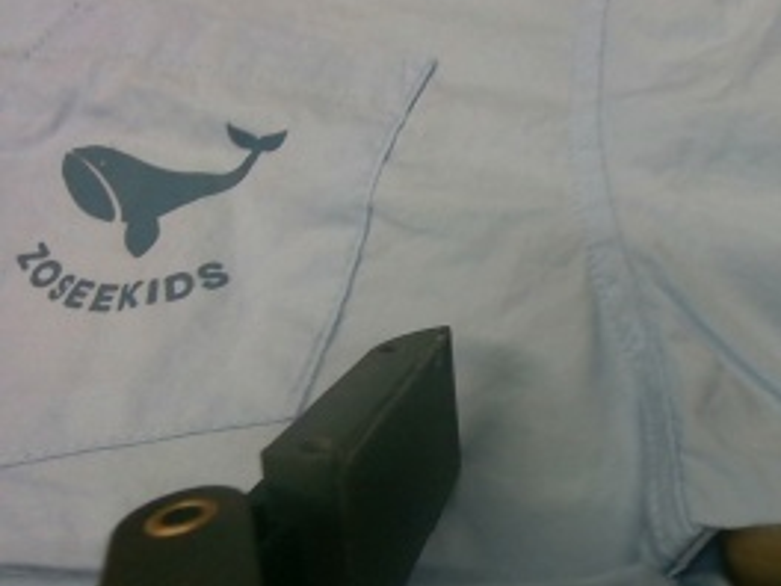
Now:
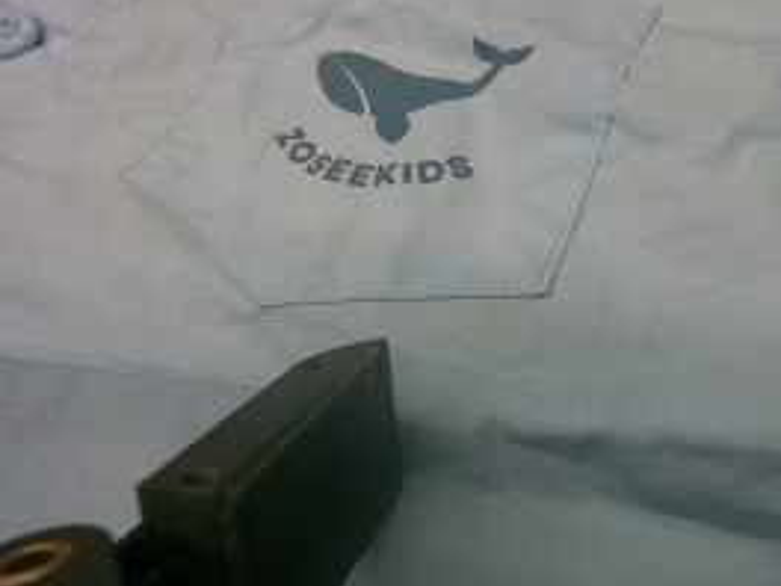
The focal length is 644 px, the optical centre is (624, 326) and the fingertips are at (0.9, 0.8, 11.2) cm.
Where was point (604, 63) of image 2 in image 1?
[365, 143]
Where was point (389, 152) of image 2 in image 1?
[135, 267]
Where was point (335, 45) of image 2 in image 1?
[82, 140]
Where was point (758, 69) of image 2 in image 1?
[533, 140]
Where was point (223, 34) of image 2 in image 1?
out of view
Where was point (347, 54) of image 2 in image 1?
[96, 149]
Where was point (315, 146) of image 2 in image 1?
[59, 265]
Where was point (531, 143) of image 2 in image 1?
[290, 240]
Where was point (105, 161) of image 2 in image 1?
out of view
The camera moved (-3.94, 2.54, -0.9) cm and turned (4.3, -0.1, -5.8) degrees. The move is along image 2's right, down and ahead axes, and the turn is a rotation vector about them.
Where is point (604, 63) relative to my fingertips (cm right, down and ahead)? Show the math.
Match in image 1: (365, 143)
Lens distortion: small
Without the rotation = (365, 143) rotated by (-4.3, 0.1, 5.8) degrees = (388, 170)
Parallax in x = 388 − 604 = -216 px
Pixels from centre = 388 − 624 = -236 px
Depth = (focal length × move right − pixels from centre × move ahead) / parallax = (644 × (-3.94) − (-236) × (-0.9)) / (-216) = (-2537.36 − 212.4) / (-216) = -2749.76 / (-216) = 12.7 cm
Right of the camera = (x − centre x) × depth / focal length = (604 − 624) × 12.7 / 644 = -0.4 cm
Down from the camera = (y − centre y) × depth / focal length = (63 − 326) × 12.7 / 644 = -5.2 cm
Offset = (right, down, depth) − fingertips = (-0.4, -5.2, 12.7) − (0.9, 0.8, 11.2) = (-1.3, -6.0, 1.5) cm
Between the fingers? no
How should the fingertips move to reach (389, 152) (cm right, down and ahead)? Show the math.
Match in image 1: (135, 267)
Lens distortion: small
Without the rotation = (135, 267) rotated by (-4.3, 0.1, 5.8) degrees = (146, 267)
Parallax in x = 146 − 389 = -243 px
Pixels from centre = 146 − 624 = -478 px
Depth = (focal length × move right − pixels from centre × move ahead) / parallax = (644 × (-3.94) − (-478) × (-0.9)) / (-243) = (-2537.36 − 430.2) / (-243) = -2967.56 / (-243) = 12.2 cm
Right of the camera = (x − centre x) × depth / focal length = (389 − 624) × 12.2 / 644 = -4.5 cm
Down from the camera = (y − centre y) × depth / focal length = (152 − 326) × 12.2 / 644 = -3.3 cm
Offset = (right, down, depth) − fingertips = (-4.5, -3.3, 12.2) − (0.9, 0.8, 11.2) = (-5.4, -4.1, 1.0) cm
Between the fingers? no
